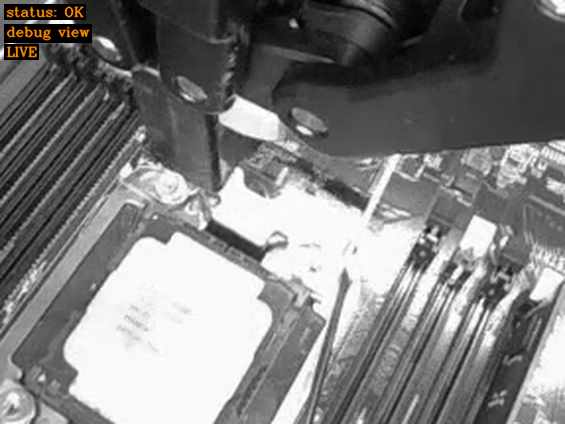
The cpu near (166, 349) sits 19.8 cm from the camera.
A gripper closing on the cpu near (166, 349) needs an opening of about 4.4 cm.
